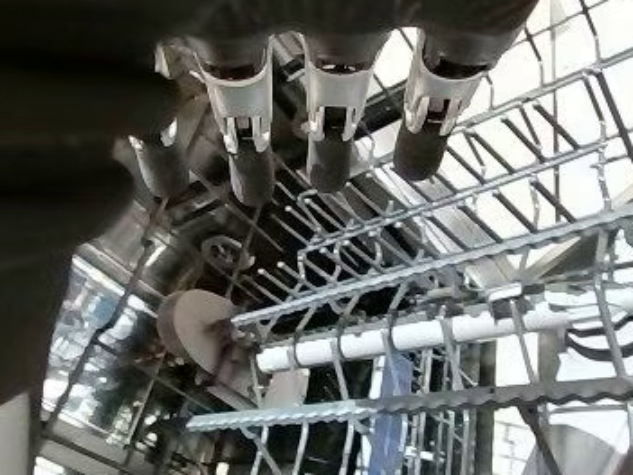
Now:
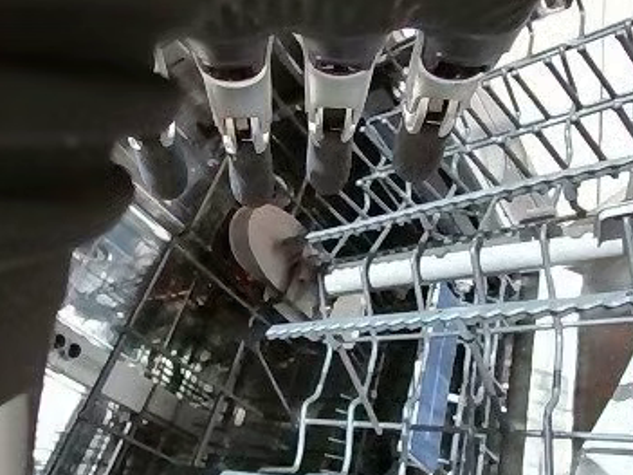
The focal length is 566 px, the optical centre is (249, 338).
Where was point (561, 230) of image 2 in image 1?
[461, 309]
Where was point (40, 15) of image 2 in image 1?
on the gripper
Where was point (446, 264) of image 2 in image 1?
[363, 343]
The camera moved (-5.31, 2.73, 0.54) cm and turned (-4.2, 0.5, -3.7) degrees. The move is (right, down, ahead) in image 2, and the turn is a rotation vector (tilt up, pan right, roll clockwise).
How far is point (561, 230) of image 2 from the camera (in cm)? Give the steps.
In image 1: (461, 309)
Lens distortion: small
Corrected for the turn = (461, 309) rotated by (4.2, -0.5, 3.7) degrees = (459, 281)
Disparity in x = 459 - 561 = -102 px
Pixels from centre = 459 - 249 = 210 px
Depth = (focal length × move right - pixels from centre × move ahead) / disparity = (566 × (-5.31) - 210 × 0.54) / (-102) = (-3005.46 - 113.4) / (-102) = -3118.86 / (-102) = 30.6 cm
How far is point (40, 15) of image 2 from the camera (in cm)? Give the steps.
In image 1: it moves with the camera, so can't triangulate
Depth by eye ≈ 4.7 cm
